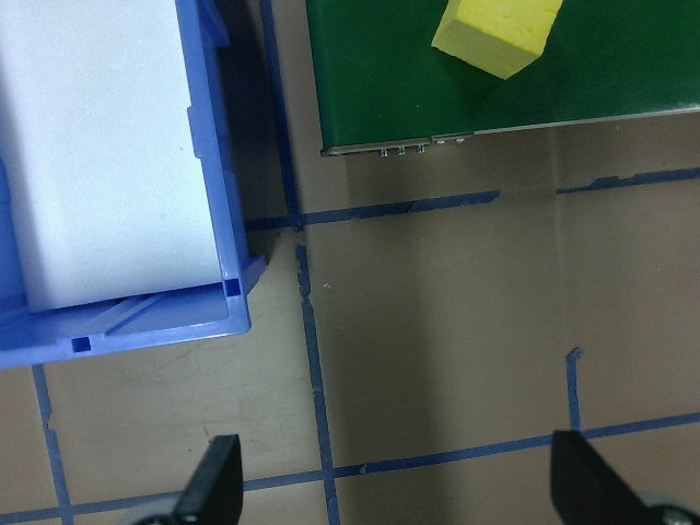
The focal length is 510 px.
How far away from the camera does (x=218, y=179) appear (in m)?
0.30

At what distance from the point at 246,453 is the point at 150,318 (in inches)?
7.40

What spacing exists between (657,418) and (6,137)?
0.62 m

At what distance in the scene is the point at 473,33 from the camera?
32.2 centimetres

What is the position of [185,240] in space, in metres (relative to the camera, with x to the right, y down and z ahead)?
(-0.135, -0.018, 0.405)

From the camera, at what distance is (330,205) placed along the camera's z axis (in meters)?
0.44

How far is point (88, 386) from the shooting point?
44.8cm

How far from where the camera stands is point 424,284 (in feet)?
1.49

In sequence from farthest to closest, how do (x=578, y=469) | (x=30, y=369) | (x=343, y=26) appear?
(x=30, y=369) > (x=343, y=26) > (x=578, y=469)

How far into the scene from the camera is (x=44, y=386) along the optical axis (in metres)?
0.45

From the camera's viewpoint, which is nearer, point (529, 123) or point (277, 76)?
point (529, 123)

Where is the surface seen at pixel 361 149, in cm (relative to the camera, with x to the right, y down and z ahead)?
(0.5, -8.3, 37.0)

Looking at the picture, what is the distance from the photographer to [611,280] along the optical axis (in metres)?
0.47

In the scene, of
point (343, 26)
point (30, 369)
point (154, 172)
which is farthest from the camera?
point (30, 369)

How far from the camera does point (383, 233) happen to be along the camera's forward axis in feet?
1.47

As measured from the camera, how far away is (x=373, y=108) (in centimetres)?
36.7

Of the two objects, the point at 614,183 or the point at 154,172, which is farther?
the point at 614,183

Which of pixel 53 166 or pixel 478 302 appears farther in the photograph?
pixel 478 302

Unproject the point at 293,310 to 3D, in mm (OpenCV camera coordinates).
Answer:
(-54, 42, 451)

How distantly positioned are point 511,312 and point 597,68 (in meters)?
0.21

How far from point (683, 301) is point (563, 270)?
120 millimetres

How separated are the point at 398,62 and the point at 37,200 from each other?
11.64 inches

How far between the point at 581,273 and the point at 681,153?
0.14 m
